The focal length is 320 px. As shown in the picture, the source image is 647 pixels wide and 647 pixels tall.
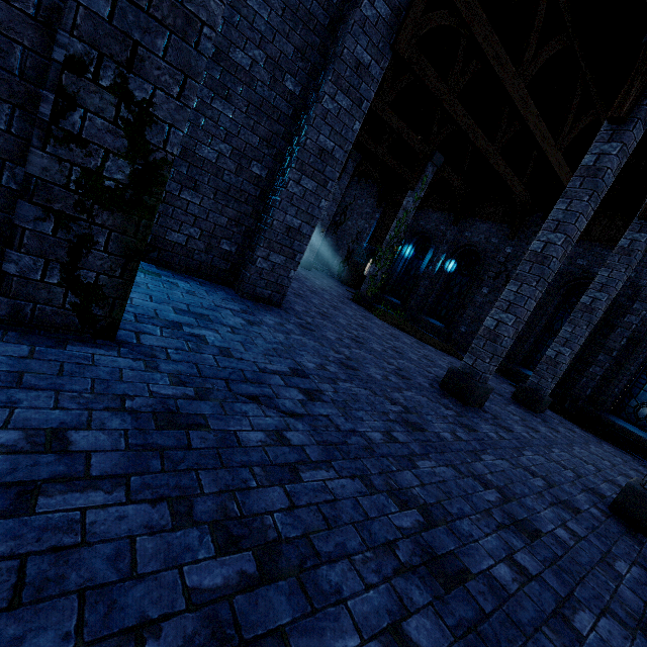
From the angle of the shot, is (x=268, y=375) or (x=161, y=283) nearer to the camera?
(x=268, y=375)

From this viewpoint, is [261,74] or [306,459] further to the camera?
[261,74]

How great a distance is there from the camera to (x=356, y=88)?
5898 mm

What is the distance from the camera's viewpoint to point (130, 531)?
1527 mm

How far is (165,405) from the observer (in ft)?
8.06

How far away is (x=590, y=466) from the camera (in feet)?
20.6

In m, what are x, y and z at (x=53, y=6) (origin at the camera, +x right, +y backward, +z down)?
(-1.81, -2.16, -2.12)

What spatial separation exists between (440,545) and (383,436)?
4.24ft

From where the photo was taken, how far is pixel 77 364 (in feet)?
8.05

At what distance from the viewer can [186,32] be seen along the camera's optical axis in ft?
7.66

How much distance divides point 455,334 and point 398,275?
5306 mm

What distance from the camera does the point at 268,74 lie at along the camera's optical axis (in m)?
5.54

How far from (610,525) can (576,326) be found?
6038 mm

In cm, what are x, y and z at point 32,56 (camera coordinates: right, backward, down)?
(-198, -220, -182)

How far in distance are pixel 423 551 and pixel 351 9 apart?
7658 mm

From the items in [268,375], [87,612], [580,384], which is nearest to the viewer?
[87,612]

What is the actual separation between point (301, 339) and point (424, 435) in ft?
8.31

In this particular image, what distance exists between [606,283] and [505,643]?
9417 mm

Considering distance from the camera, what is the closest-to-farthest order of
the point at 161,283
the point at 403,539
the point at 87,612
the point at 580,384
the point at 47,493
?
1. the point at 87,612
2. the point at 47,493
3. the point at 403,539
4. the point at 161,283
5. the point at 580,384

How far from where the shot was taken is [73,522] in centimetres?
146

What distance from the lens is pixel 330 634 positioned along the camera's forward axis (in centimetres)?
149

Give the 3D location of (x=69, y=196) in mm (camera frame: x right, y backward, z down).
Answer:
(-1873, -2383, -935)

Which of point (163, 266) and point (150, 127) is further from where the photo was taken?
point (163, 266)
